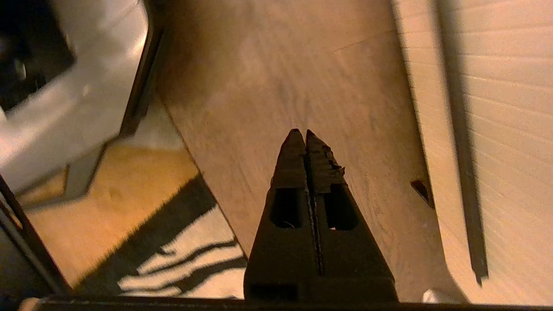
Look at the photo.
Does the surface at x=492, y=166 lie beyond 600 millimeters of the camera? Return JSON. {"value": false}
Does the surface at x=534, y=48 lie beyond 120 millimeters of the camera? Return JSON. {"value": true}
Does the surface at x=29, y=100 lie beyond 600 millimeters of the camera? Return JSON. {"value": false}
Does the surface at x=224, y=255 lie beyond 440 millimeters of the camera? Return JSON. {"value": true}
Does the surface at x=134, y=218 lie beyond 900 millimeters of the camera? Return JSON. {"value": false}
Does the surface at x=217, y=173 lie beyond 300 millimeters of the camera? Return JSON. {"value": true}
